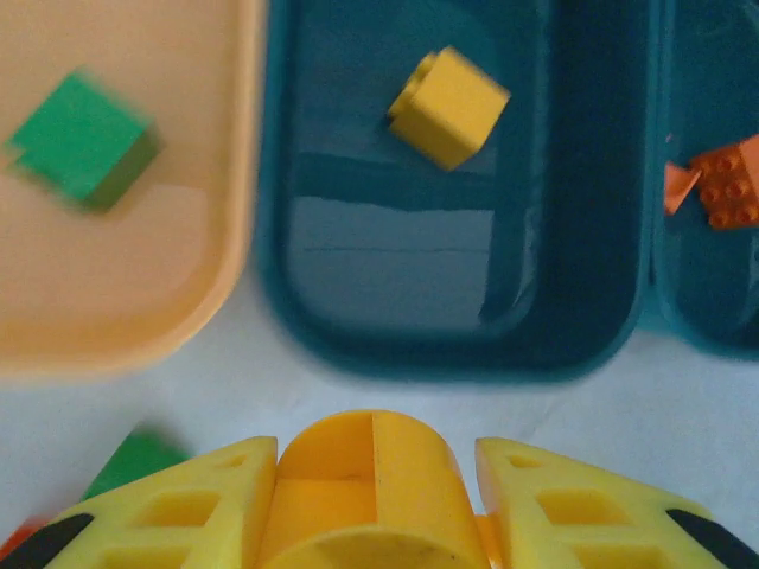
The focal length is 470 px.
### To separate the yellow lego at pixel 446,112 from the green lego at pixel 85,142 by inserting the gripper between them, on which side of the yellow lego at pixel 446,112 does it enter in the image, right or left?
left

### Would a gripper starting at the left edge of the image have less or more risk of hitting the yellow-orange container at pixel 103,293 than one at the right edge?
more

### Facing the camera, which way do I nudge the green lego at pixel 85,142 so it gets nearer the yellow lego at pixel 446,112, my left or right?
left

